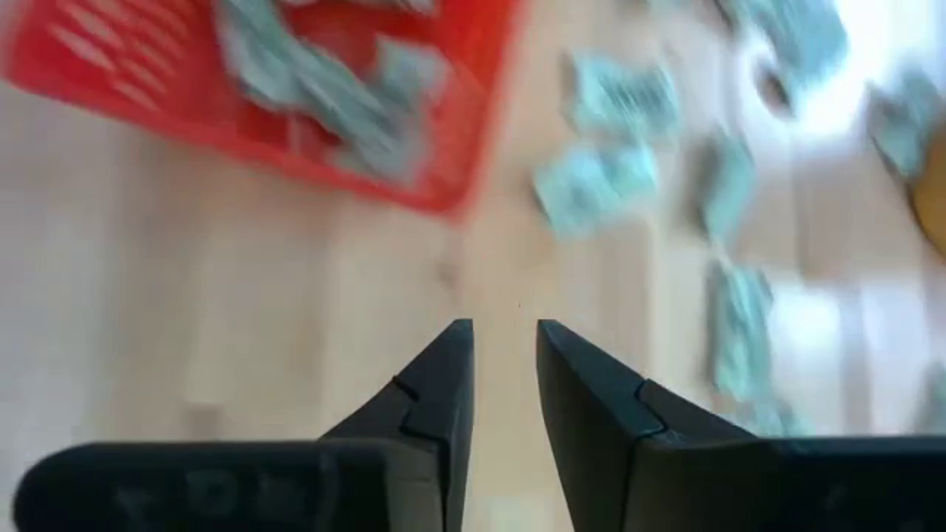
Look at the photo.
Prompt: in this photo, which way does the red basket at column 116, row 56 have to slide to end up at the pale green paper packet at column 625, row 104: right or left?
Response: right

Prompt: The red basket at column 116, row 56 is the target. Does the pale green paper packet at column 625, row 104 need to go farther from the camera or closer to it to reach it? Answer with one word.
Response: closer

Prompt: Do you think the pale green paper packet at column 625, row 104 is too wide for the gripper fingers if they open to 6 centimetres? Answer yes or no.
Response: no

